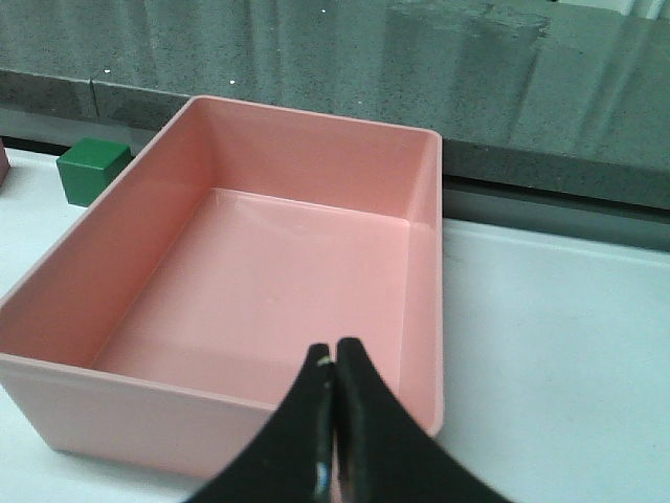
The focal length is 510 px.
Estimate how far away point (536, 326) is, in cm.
43.6
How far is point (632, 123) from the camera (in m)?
0.549
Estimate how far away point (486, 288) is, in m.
0.469
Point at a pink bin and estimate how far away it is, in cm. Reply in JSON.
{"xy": [264, 233], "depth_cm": 49.9}
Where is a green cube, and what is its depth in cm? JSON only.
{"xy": [89, 167], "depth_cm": 49.0}
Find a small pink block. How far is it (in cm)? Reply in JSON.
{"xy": [3, 156], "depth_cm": 53.8}
